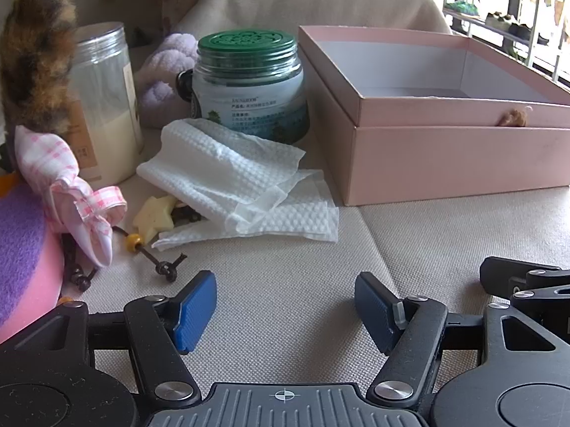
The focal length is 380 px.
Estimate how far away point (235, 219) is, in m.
0.172
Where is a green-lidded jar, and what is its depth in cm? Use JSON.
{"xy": [247, 83], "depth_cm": 21.6}
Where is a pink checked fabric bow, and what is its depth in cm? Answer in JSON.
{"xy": [78, 211], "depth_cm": 15.5}
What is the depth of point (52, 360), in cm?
6.2
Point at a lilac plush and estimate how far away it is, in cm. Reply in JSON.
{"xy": [175, 55], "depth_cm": 26.3}
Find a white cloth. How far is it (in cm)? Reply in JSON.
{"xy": [247, 184], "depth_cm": 18.7}
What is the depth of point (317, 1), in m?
0.371
